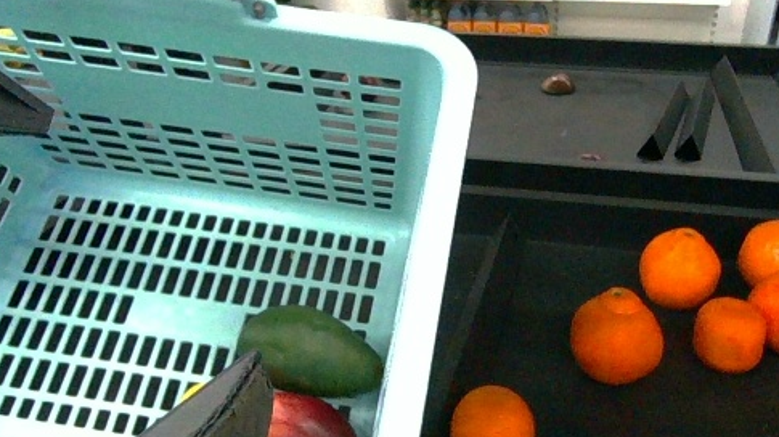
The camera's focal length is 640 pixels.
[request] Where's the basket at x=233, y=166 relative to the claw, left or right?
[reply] The basket is positioned to the gripper's left.
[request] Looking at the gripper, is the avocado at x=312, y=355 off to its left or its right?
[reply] Compared with the jaws, the avocado at x=312, y=355 is off to the left.
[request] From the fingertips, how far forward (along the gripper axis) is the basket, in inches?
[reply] The gripper's remaining advance to be level with the basket is 13.6 inches.
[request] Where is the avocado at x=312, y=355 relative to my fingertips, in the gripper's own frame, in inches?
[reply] Using the gripper's own axes, the move from the fingertips to the avocado at x=312, y=355 is 4.4 inches to the left, 8.4 inches down and 9.5 inches forward.
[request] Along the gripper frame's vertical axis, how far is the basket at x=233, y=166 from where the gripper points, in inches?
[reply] The up/down move of the end effector in its own frame that lines it up with the basket at x=233, y=166 is 5.0 inches down.
